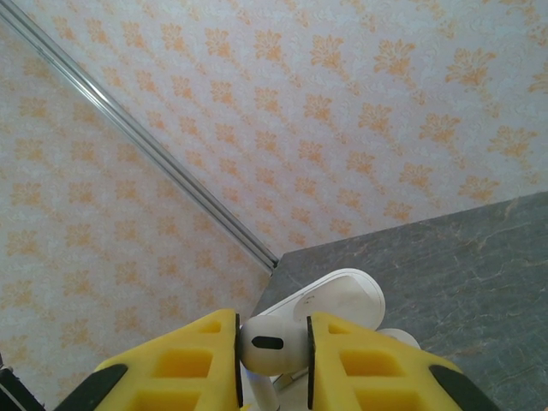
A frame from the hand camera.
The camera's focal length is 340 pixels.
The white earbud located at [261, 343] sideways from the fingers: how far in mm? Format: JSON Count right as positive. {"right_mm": -4}
